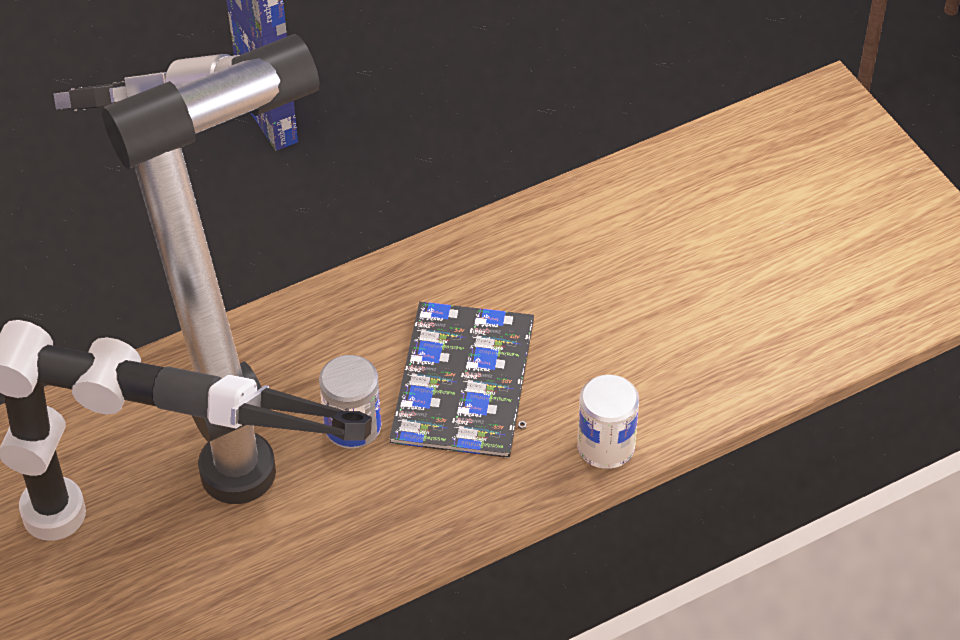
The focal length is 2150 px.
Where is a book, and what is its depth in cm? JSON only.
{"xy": [463, 379], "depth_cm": 281.8}
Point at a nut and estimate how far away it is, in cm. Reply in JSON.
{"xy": [352, 425], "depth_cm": 236.0}
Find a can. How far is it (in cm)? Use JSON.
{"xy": [351, 393], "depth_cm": 268.2}
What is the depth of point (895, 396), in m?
3.898
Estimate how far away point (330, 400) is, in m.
2.688
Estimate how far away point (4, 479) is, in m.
2.737
